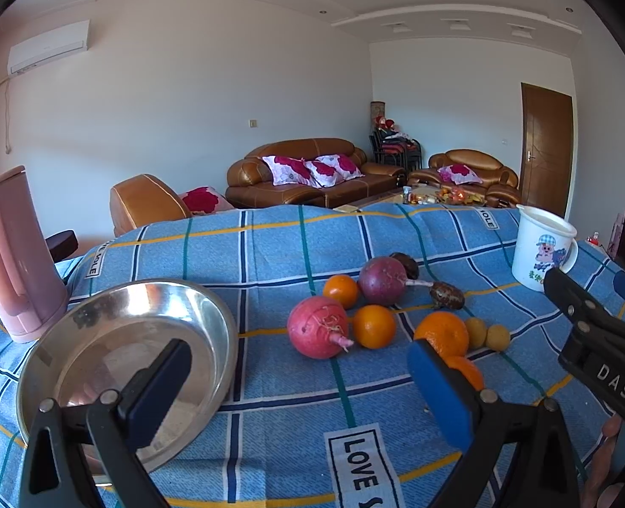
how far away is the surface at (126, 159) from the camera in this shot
1.746 metres

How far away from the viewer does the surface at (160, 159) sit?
1.990 metres

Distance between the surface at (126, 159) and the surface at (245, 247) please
2.259 metres

